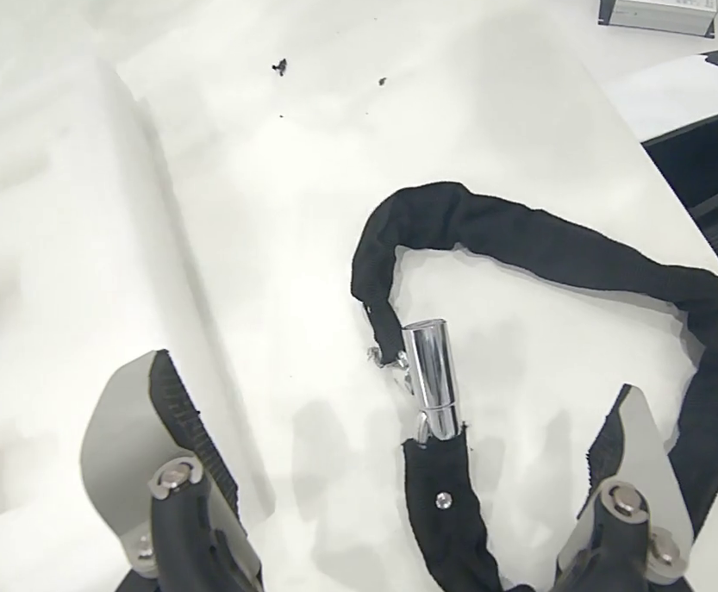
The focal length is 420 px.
- What's the z-distance of the table near (284,207) from the camera? (in centimeters) Answer in a sentence.
- I'd say 25.9 centimetres.
- What's the z-distance of the spot at pixel (531,333) from the camera? (in centimeters) Answer in a sentence.
- I'd say 19.5 centimetres.
- What's the z-distance of the spot at pixel (340,233) from the camera? (in centimeters) Answer in a sentence.
- I'd say 24.3 centimetres.
- What's the z-distance of the spot at pixel (698,333) from the camera? (in centimeters) Answer in a sentence.
- I'd say 16.8 centimetres.
- What's the z-distance of the spot at pixel (166,176) from the camera? (in centimeters) Answer in a sentence.
- I'd say 28.8 centimetres.
- What's the z-distance of the spot at pixel (66,411) from the camera? (in centimeters) Answer in a sentence.
- I'd say 18.6 centimetres.
- What distance separates the spot at pixel (246,90) from the camera? (in centimeters) Answer in a sentence.
- It's roughly 31.1 centimetres from the lens.
- From the camera, how far is the spot at pixel (321,559)? (in centimeters) Tell me briefly.
- Roughly 16.6 centimetres from the viewpoint.
